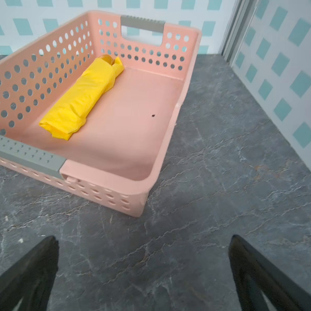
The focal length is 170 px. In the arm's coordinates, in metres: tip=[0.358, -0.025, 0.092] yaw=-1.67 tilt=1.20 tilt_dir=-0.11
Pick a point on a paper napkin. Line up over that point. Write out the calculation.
Paper napkin: pixel (81, 99)
Where the gripper would land: (137, 275)
Error right in the image ≈ -0.085 m
Error up in the image ≈ 0.196 m
Image right, in the arm's axes = (cos(yaw), sin(yaw)) = (cos(-1.67), sin(-1.67)) = (-0.099, -0.995)
Image up, in the arm's axes = (-sin(yaw), cos(yaw)) = (0.995, -0.099)
Move = error right * image right + error up * image up = -0.085 * (-0.099, -0.995) + 0.196 * (0.995, -0.099) = (0.203, 0.065) m
Goal = tip + move = (0.358, -0.025) + (0.203, 0.065) = (0.561, 0.040) m
Length of the move = sqrt(0.203^2 + 0.065^2) = 0.213 m
Already lined up (within 0.02 m)? 0.213 >= 0.02, so no
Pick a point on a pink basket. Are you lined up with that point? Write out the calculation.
Pink basket: pixel (20, 80)
Where the gripper would land: (137, 275)
Error right in the image ≈ -0.154 m
Error up in the image ≈ 0.185 m
Image right, in the arm's axes = (cos(yaw), sin(yaw)) = (cos(-1.67), sin(-1.67)) = (-0.099, -0.995)
Image up, in the arm's axes = (-sin(yaw), cos(yaw)) = (0.995, -0.099)
Move = error right * image right + error up * image up = -0.154 * (-0.099, -0.995) + 0.185 * (0.995, -0.099) = (0.199, 0.135) m
Goal = tip + move = (0.358, -0.025) + (0.199, 0.135) = (0.557, 0.110) m
Length of the move = sqrt(0.199^2 + 0.135^2) = 0.240 m
Lined up (within 0.02 m)? 0.240 >= 0.02, so no
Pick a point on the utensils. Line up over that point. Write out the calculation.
Utensils: pixel (107, 57)
Where the gripper would land: (137, 275)
Error right in the image ≈ -0.062 m
Error up in the image ≈ 0.316 m
Image right, in the arm's axes = (cos(yaw), sin(yaw)) = (cos(-1.67), sin(-1.67)) = (-0.099, -0.995)
Image up, in the arm's axes = (-sin(yaw), cos(yaw)) = (0.995, -0.099)
Move = error right * image right + error up * image up = -0.062 * (-0.099, -0.995) + 0.316 * (0.995, -0.099) = (0.321, 0.030) m
Goal = tip + move = (0.358, -0.025) + (0.321, 0.030) = (0.679, 0.005) m
Length of the move = sqrt(0.321^2 + 0.030^2) = 0.322 m
Already lined up (within 0.02 m)? 0.322 >= 0.02, so no
